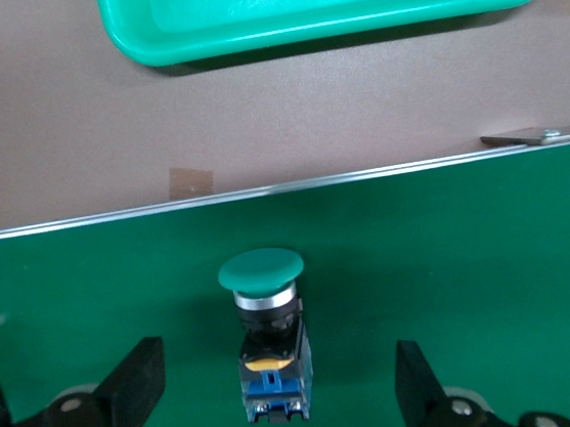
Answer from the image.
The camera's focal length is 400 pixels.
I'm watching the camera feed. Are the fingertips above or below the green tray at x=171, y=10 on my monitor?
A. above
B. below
B
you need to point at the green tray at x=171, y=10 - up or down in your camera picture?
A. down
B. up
B
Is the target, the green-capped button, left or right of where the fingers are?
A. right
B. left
B
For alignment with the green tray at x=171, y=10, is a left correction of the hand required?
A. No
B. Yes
B
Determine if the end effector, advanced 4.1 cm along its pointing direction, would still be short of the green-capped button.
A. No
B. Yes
A
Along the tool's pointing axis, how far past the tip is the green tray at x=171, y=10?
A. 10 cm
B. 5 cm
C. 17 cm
A
